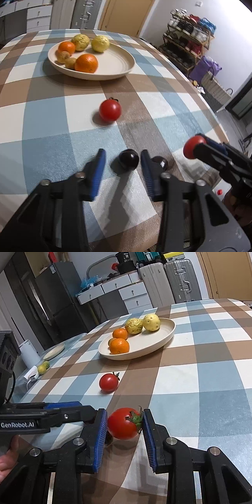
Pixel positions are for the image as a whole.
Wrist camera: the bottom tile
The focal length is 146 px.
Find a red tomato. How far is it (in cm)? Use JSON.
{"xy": [123, 423], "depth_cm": 11.5}
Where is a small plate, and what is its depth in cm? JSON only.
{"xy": [54, 353], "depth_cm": 97.0}
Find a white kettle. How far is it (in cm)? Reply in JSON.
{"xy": [29, 353], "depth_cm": 101.5}
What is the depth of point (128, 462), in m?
0.137
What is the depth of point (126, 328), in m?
0.392
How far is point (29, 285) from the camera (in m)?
1.858
